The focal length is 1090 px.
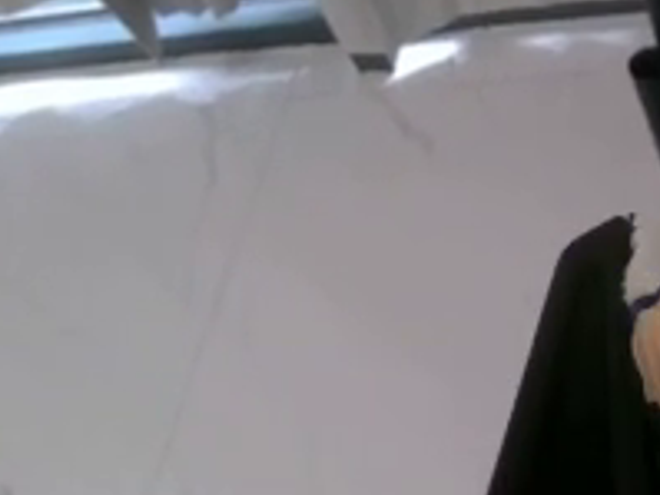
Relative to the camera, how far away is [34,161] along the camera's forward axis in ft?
6.51

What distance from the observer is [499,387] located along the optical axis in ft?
4.43

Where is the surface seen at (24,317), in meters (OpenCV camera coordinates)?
(-0.457, 0.110, 1.798)

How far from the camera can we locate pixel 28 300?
1.81m

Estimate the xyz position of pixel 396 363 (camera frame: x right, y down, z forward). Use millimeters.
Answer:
(96, 157, 1465)

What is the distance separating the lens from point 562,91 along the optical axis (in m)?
1.59

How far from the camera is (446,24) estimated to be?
1.76m

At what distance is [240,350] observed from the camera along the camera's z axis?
5.204 feet

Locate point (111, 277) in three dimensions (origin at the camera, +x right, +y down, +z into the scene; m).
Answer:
(-0.323, 0.048, 1.766)

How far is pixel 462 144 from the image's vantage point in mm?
1619

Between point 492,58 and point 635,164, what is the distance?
33.7 cm

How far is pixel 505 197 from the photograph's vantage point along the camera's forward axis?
1534 mm

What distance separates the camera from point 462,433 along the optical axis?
136.2cm

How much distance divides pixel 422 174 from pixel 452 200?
2.96 inches
